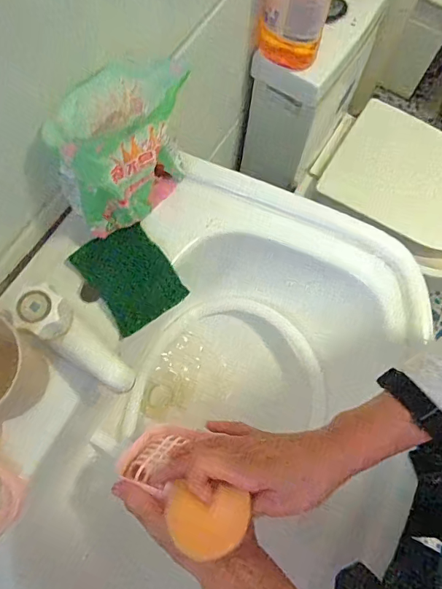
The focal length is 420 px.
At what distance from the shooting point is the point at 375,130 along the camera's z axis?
42.68 inches

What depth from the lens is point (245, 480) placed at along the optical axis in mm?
340

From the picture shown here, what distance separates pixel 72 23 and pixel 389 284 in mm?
714

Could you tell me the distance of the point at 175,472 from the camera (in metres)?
0.376

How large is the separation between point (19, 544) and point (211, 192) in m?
0.429

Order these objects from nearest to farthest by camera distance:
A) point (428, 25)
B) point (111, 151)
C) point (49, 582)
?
point (111, 151) → point (49, 582) → point (428, 25)

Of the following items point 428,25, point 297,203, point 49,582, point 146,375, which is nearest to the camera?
point 49,582

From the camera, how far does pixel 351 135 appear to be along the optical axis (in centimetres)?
110.2

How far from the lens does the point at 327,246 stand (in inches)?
19.75

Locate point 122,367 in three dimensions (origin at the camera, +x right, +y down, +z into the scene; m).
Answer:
(-0.091, 0.068, 0.388)

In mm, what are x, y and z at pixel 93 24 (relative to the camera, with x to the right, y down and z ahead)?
(-229, -487, 751)

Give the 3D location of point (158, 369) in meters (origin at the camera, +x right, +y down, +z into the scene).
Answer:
(-0.085, 0.102, 0.565)

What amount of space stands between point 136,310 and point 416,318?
1.039ft

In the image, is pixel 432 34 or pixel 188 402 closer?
pixel 188 402

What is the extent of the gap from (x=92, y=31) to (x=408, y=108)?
1518mm

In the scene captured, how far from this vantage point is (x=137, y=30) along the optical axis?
2.493 feet

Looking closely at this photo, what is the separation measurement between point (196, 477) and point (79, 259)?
25.7 cm

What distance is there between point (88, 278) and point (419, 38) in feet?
5.321

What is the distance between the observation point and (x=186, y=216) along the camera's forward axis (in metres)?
0.495

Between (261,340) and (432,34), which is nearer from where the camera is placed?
(261,340)

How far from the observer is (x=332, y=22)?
2.534 feet

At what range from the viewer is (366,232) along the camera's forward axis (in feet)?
1.646

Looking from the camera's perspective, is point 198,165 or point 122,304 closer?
point 122,304
